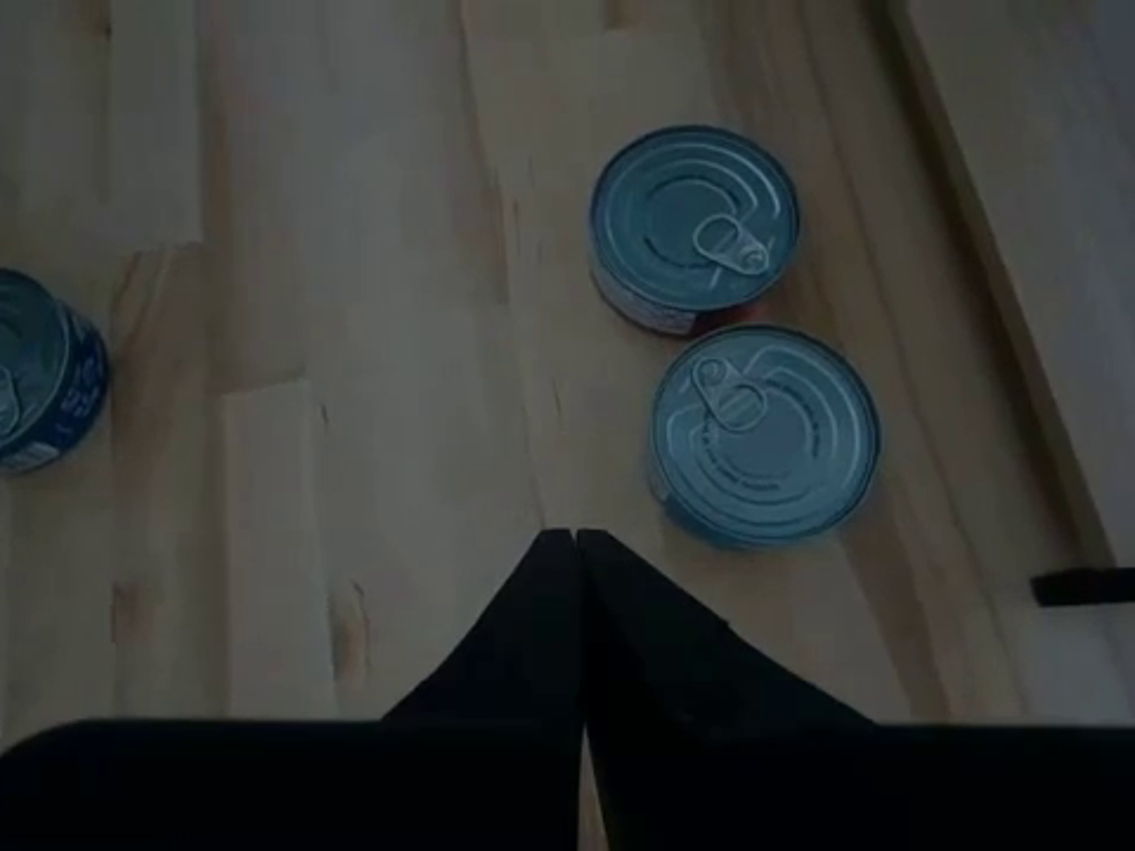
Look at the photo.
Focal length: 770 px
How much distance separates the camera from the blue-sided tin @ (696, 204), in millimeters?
It's 316 millimeters away.
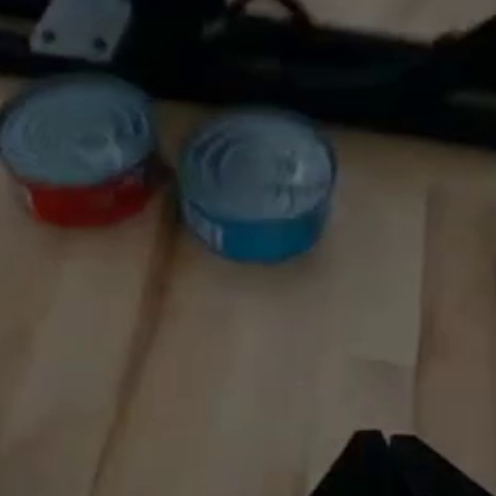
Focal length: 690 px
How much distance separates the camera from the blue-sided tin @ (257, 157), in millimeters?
It's 359 millimeters away.
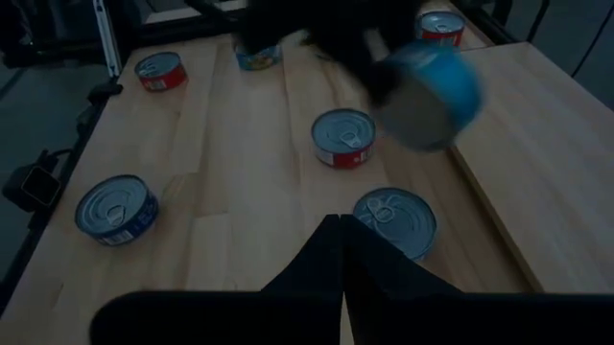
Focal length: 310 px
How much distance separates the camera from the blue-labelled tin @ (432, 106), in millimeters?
It's 211 millimeters away.
